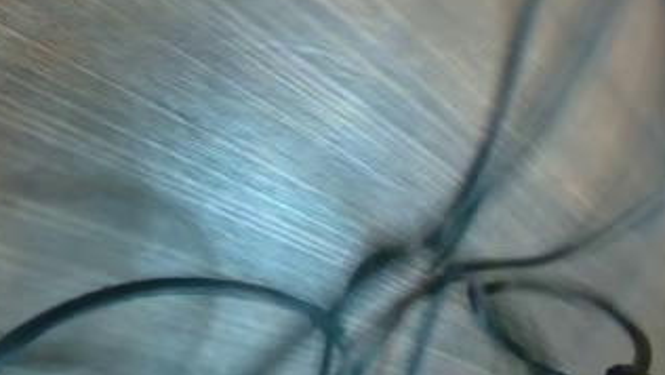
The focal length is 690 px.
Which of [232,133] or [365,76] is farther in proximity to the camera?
[365,76]

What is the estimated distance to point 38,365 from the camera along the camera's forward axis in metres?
0.174

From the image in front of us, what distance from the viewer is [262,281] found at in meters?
0.214

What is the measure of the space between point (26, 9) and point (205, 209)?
0.073m

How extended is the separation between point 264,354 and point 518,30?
145 millimetres

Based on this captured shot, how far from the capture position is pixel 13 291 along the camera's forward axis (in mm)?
162

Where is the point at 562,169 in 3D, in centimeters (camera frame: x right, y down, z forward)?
(9.9, -0.8, 30.3)

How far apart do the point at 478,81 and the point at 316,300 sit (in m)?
0.095

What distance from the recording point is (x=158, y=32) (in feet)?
0.529

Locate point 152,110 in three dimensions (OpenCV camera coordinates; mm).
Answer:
(-45, -19, 168)

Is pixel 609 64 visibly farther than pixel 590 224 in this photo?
No

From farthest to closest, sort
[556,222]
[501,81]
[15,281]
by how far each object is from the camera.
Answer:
[556,222]
[501,81]
[15,281]

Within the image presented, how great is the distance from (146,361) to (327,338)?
0.232 feet

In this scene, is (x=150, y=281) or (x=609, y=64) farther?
(x=609, y=64)

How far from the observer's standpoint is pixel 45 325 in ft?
0.562

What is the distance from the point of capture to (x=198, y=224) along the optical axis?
0.190 meters

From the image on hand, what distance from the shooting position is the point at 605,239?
1.160 feet

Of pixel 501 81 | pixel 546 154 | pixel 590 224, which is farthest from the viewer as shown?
pixel 590 224

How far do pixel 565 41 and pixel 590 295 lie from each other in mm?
156

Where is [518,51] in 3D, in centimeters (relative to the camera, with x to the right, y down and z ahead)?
(6.7, -5.0, 25.3)

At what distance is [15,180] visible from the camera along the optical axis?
152 mm

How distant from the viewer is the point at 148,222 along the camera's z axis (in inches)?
7.07

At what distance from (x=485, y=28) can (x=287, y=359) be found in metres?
0.132
